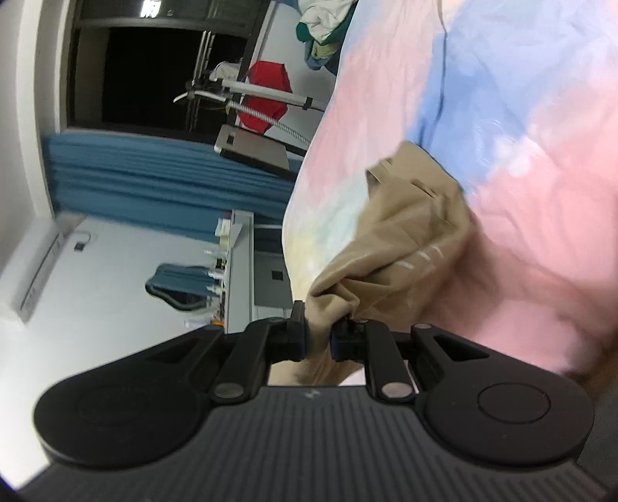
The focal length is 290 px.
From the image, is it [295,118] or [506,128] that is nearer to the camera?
[506,128]

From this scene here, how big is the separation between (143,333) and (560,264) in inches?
76.68

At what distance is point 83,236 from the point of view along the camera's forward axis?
1.832m

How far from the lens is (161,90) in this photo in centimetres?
169.5

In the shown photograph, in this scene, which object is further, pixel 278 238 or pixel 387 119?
pixel 278 238

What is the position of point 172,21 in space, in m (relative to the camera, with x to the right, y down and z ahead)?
(-0.948, -1.458, 1.295)

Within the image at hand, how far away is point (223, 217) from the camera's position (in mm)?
2254

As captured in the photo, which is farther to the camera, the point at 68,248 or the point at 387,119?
the point at 68,248

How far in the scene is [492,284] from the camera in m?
0.237

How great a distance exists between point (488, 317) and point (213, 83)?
1.319m

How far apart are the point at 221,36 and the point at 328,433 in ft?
7.331

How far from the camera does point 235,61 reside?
1.855 m

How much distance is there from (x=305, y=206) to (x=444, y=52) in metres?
0.513

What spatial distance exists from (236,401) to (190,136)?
91.33 inches

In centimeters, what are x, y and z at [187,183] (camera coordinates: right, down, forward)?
(-98.1, -44.5, 201.1)

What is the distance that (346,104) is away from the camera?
1.995 ft

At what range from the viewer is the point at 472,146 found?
280 mm

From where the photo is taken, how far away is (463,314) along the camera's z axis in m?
0.261

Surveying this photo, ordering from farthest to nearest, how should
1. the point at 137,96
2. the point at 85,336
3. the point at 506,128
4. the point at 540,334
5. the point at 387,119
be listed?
1. the point at 137,96
2. the point at 85,336
3. the point at 387,119
4. the point at 506,128
5. the point at 540,334

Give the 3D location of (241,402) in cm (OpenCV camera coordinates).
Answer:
(-1.6, 3.5, 5.4)

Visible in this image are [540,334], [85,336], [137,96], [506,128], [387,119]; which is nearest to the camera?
[540,334]

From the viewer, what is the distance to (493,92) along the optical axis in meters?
0.249

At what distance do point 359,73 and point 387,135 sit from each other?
223 millimetres
